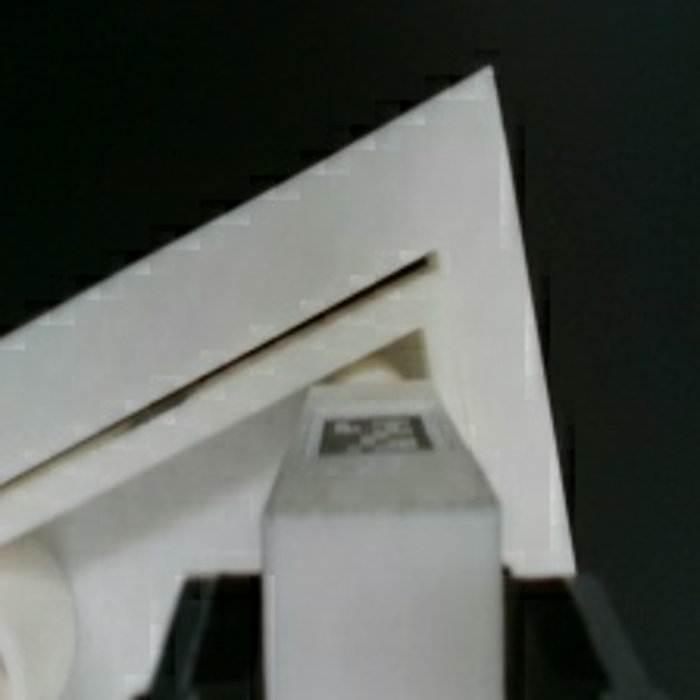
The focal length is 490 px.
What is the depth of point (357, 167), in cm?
11.9
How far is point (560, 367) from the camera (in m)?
0.15
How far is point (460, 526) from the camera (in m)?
0.06
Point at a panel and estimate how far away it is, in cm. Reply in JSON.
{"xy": [282, 314], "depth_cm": 12.2}
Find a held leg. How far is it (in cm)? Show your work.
Pixel: (382, 517)
Endpoints: (264, 539), (498, 539)
Size in pixels = 498 - 264 = 234 px
True size ~ 2.9 cm
Depth = focal length * true size / size in pixels = 490 * 2.9 / 234 = 6.1 cm
